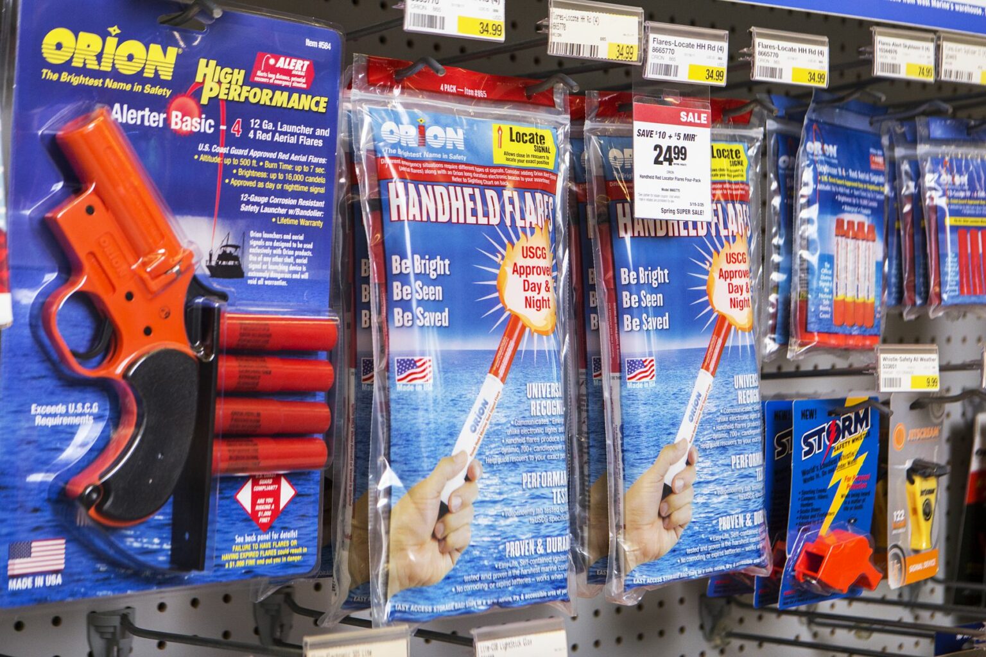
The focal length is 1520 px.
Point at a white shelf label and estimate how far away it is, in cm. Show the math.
Pixel: (671, 163)
Edge pixels: (669, 106), (675, 220)
Apparent size = √((675 - 669)² + (220 - 106)²) = 114 px
Physical size ≈ 6.5 cm
Depth = focal length · physical size / apparent size = 1520 · 6.5 / 114 = 86.7 cm
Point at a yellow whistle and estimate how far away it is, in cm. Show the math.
Pixel: (923, 500)
Edge pixels: (918, 552), (926, 461)
Apparent size = √((926 - 918)² + (552 - 461)²) = 91 px
Physical size ≈ 6.3 cm
Depth = focal length · physical size / apparent size = 1520 · 6.3 / 91 = 105.2 cm
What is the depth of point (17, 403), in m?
0.708
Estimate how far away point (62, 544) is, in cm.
71.4
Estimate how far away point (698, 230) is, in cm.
90.0
